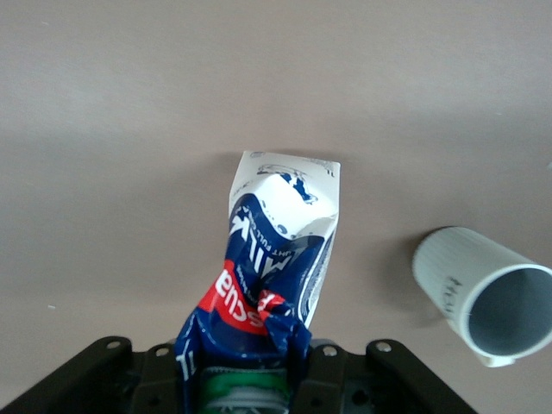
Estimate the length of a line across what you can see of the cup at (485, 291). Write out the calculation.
Physical size ≈ 7.7 cm
Edge pixels: (449, 324), (524, 257)
Apparent size = √((524 − 449)² + (324 − 257)²) = 101 px
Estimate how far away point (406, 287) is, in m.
0.35
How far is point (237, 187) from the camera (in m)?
0.19
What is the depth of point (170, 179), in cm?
31.0
